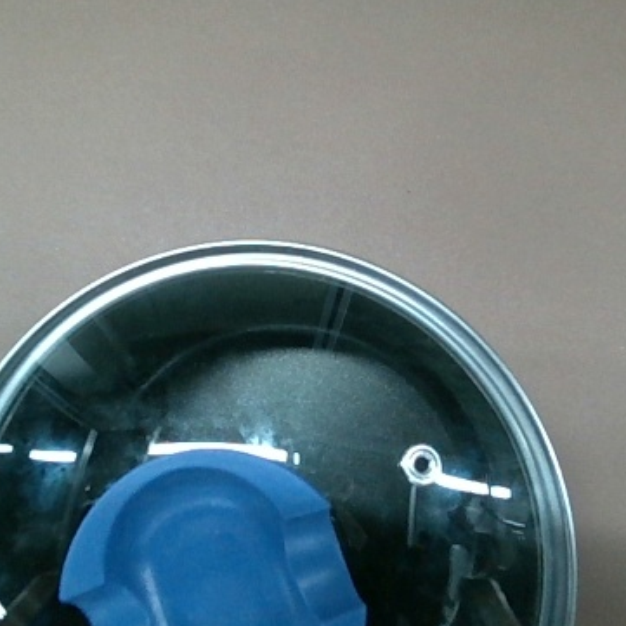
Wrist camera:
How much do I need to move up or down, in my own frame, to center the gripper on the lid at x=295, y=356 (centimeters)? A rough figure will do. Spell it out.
Five centimetres up
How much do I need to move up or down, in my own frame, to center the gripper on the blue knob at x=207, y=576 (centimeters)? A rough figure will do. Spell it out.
Two centimetres up
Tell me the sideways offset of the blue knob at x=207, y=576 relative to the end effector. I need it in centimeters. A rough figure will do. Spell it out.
One centimetre left
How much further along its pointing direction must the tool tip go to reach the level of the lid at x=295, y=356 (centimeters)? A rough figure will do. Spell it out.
Six centimetres
